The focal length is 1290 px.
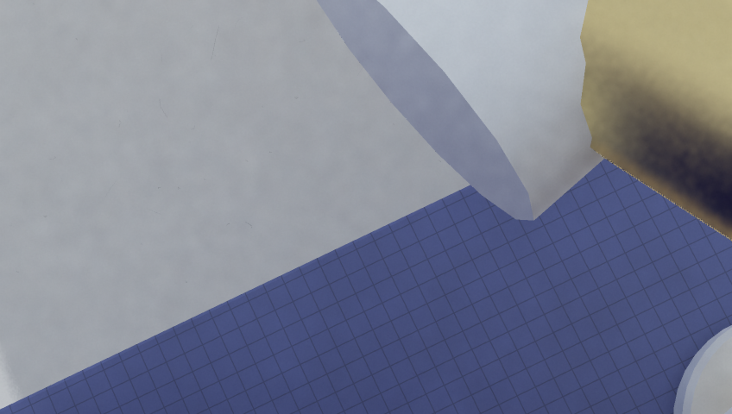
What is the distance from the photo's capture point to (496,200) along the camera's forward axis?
39.1cm

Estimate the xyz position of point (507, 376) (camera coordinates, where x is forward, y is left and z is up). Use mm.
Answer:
(778, -85, -102)

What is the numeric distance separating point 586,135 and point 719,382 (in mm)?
435

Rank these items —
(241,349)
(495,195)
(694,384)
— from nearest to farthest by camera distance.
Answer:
(495,195) → (694,384) → (241,349)

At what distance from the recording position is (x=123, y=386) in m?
0.787

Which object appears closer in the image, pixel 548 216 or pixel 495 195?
pixel 495 195

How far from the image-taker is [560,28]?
32.7 centimetres

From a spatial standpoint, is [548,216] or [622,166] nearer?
[622,166]

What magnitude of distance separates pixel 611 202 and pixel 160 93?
0.812m

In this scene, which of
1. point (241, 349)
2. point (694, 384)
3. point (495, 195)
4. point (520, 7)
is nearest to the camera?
point (520, 7)

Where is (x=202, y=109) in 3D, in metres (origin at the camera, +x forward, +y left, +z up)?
(1.488, 0.189, 0.112)

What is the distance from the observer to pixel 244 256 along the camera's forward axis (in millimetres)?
1456

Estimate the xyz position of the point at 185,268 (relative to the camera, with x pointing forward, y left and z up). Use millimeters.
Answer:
(1457, 205, -70)

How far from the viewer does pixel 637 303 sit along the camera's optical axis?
78.2cm

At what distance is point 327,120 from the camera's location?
1480 millimetres

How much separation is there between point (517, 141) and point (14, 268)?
1.220 meters

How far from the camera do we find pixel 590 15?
32.7cm

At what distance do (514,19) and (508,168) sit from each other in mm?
41

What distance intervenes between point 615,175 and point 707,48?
19.40 inches

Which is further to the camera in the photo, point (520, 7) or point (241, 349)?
point (241, 349)

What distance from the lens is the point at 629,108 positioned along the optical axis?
1.068 feet

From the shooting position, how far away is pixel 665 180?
13.03 inches

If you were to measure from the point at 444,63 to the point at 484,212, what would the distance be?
0.478 meters
